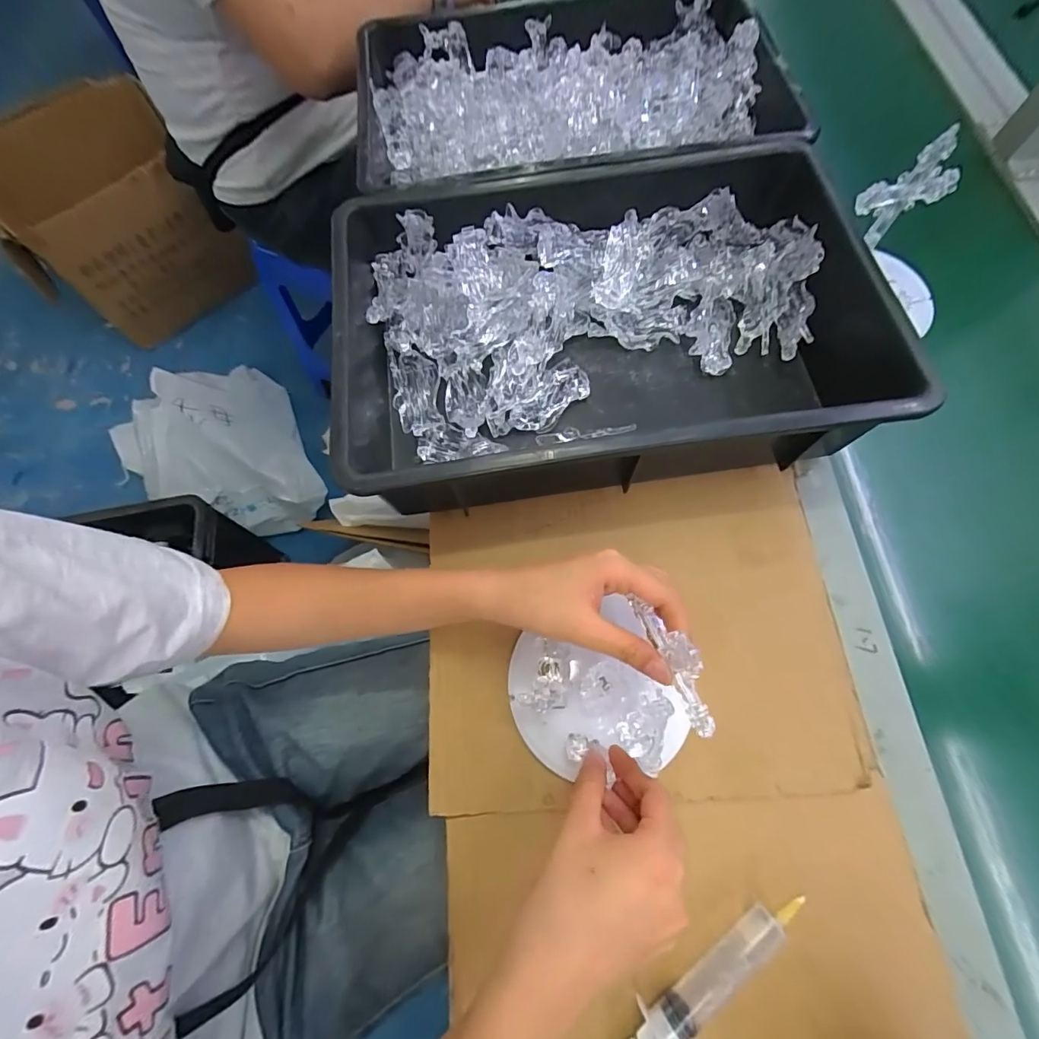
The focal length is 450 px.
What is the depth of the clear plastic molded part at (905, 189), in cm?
37.9
